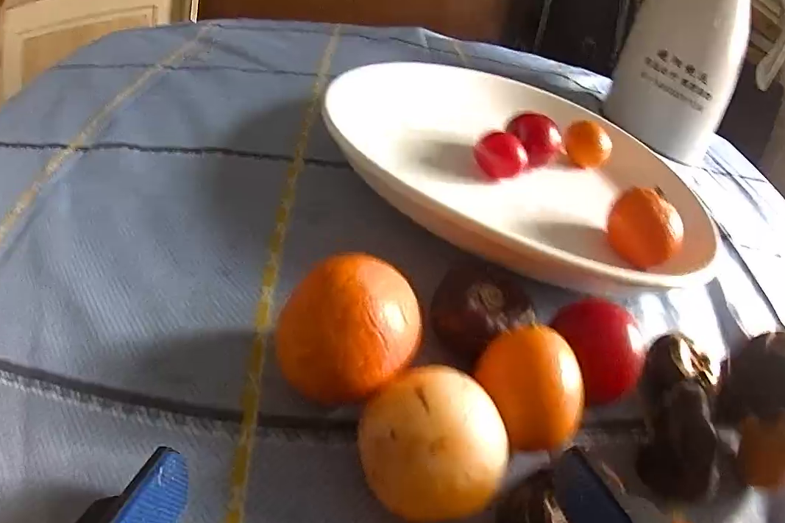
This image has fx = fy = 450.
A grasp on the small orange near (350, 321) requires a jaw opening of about 4.6 centimetres.
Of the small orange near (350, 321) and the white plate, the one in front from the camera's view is the small orange.
